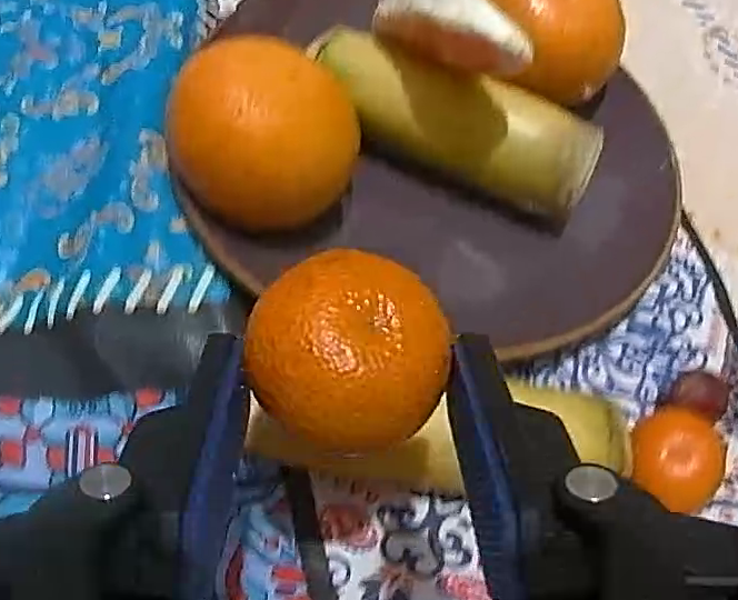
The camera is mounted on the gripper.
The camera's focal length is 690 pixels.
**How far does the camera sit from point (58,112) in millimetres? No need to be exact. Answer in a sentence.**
The estimated depth of point (58,112) from the camera is 238 mm.

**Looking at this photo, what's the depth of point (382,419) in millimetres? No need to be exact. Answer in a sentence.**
Point (382,419) appears at a camera distance of 107 mm.

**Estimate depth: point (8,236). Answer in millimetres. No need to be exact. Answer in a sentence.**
Point (8,236) has a depth from the camera of 211 mm.

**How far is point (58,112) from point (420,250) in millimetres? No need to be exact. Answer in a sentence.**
The vector from point (58,112) to point (420,250) has a length of 148 mm.

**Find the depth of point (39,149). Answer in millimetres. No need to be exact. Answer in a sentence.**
Point (39,149) has a depth from the camera of 230 mm.

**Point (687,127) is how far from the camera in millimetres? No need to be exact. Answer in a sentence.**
In this image, the depth of point (687,127) is roughly 292 mm.

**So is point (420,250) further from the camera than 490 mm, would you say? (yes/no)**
no

